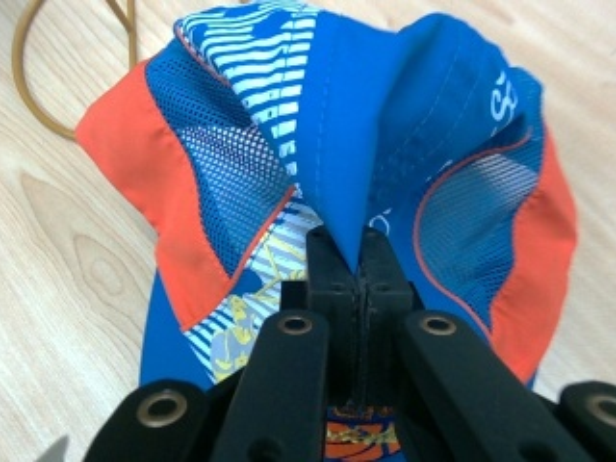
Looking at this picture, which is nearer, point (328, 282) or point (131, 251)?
point (328, 282)

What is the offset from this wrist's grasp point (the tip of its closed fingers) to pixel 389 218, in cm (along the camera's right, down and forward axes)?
(1.7, -1.0, 2.0)

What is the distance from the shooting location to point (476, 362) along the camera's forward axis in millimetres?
61

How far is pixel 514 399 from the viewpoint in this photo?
0.174 feet

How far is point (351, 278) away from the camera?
8.7 cm

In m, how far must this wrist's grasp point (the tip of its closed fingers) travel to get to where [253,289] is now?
0.03

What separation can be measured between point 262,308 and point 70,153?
0.19 meters

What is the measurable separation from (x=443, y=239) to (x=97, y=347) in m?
0.19

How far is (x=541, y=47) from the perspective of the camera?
0.25 meters

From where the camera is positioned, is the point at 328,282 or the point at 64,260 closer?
the point at 328,282

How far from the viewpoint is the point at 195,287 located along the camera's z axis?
0.14 metres

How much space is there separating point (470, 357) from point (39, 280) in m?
0.24

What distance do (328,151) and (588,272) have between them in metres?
0.18

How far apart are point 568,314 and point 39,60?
0.35 metres

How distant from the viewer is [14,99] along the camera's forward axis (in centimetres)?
26.7

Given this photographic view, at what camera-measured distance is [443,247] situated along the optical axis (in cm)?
13.9

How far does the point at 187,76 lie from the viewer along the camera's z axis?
0.13 meters

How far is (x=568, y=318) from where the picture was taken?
0.21 m

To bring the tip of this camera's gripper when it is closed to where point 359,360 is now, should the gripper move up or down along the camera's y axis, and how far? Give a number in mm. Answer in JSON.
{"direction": "down", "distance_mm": 19}

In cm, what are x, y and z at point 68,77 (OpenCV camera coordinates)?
(-15.5, -9.9, 26.8)

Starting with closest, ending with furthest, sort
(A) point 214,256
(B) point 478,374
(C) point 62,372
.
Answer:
(B) point 478,374 < (A) point 214,256 < (C) point 62,372

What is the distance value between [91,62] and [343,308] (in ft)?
0.89

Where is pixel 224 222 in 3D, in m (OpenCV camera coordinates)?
(-0.027, -0.003, 0.135)

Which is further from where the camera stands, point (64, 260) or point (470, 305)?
point (64, 260)

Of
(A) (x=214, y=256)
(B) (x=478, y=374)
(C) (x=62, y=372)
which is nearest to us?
(B) (x=478, y=374)

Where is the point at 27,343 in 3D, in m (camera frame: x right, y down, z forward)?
(-0.150, 0.061, 0.223)

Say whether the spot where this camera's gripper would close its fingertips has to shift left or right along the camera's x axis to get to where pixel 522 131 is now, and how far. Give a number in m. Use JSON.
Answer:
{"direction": "right", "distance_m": 0.060}
